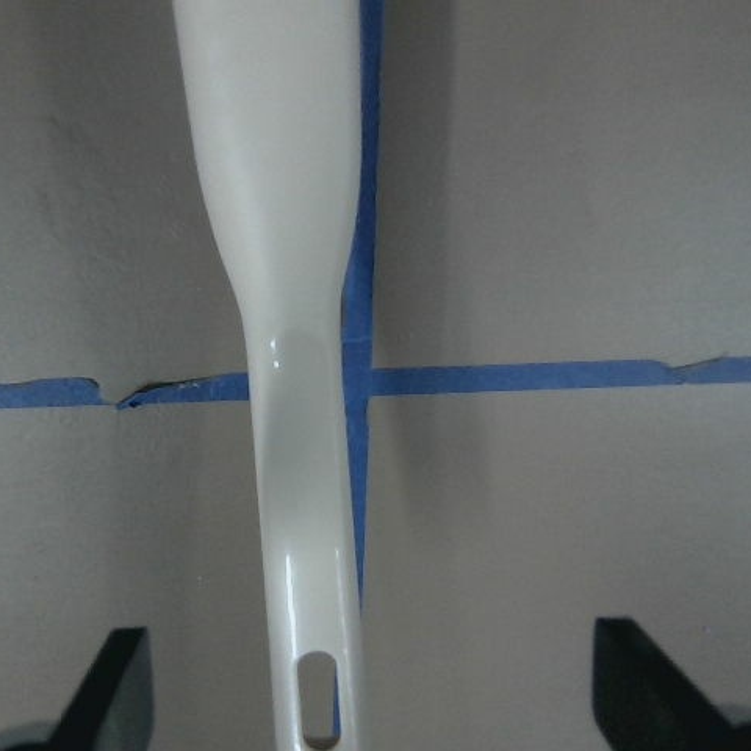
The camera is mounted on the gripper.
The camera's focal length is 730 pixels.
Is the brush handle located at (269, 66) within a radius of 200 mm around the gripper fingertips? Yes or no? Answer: yes
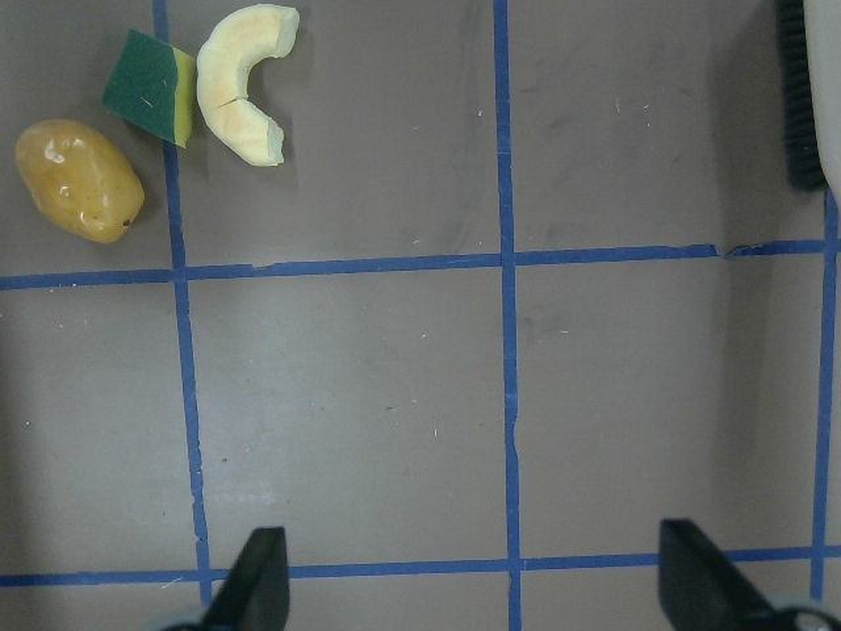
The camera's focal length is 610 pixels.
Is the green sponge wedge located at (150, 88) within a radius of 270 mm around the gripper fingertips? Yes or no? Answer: no
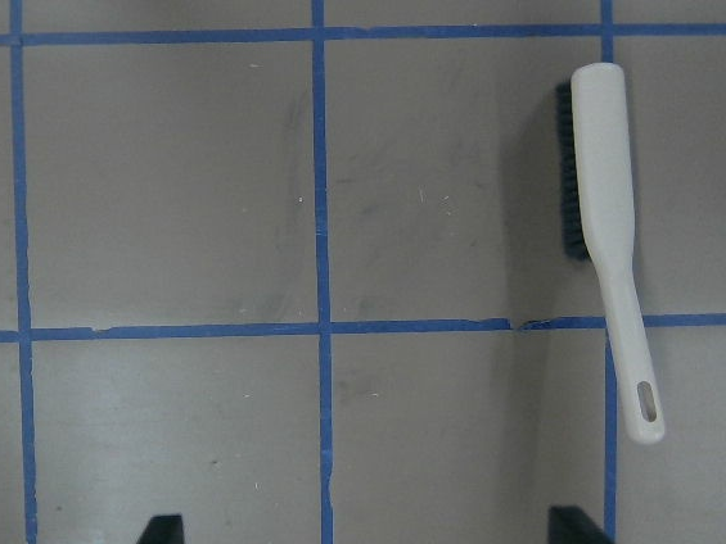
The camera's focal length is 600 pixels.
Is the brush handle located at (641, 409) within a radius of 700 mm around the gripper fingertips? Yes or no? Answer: yes
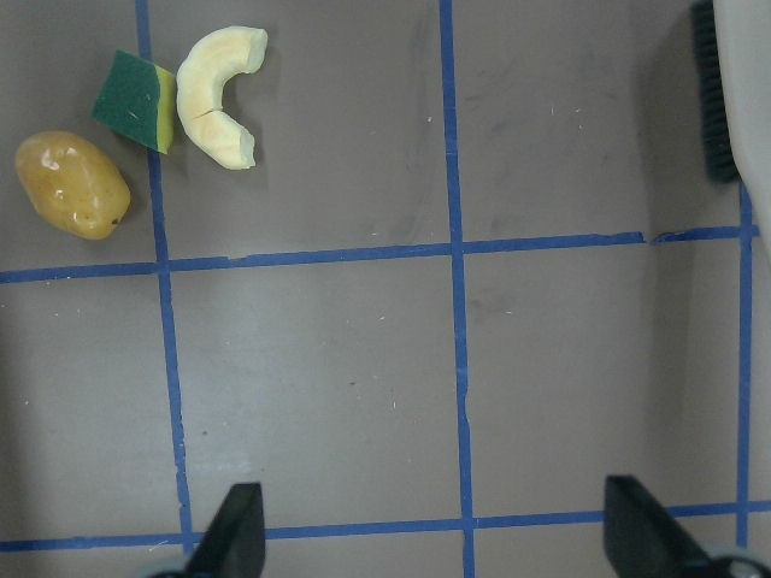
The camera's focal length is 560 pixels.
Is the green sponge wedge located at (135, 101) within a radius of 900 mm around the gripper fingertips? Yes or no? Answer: yes
